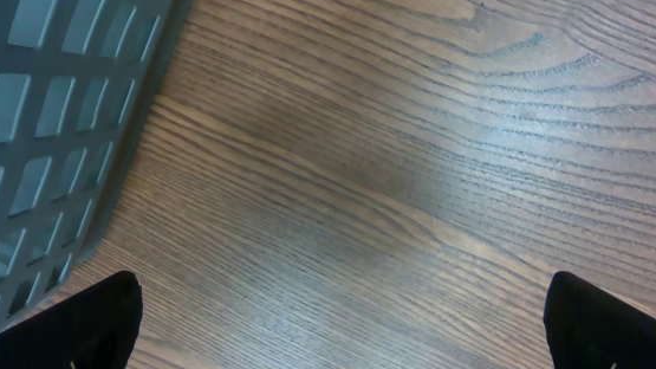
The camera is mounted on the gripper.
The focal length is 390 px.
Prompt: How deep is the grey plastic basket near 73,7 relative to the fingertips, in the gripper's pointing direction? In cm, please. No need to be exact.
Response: 8

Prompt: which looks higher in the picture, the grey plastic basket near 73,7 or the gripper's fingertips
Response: the grey plastic basket near 73,7

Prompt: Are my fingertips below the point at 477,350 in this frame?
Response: no

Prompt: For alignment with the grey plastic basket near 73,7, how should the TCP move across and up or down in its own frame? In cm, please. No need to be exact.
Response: left 10, up 6

